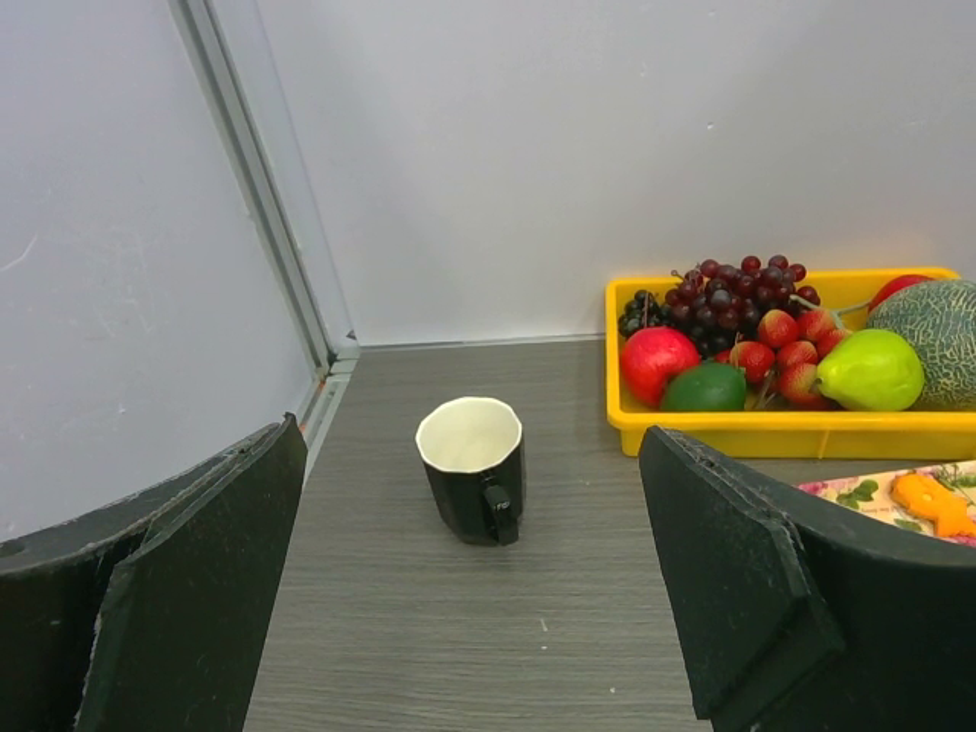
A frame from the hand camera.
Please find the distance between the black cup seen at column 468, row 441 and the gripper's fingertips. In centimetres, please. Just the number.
36.2
